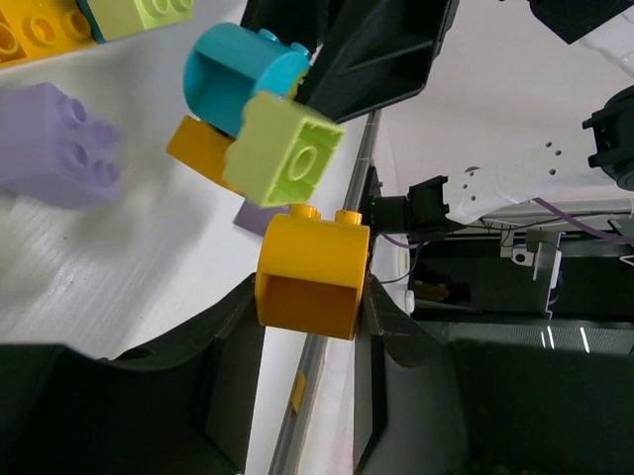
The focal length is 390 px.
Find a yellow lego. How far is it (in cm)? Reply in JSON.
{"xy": [311, 266], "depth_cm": 11.6}
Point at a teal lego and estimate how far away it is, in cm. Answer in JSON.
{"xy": [236, 61], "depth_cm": 13.1}
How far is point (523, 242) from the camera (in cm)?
101.2
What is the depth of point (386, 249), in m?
0.799
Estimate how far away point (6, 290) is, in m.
0.138
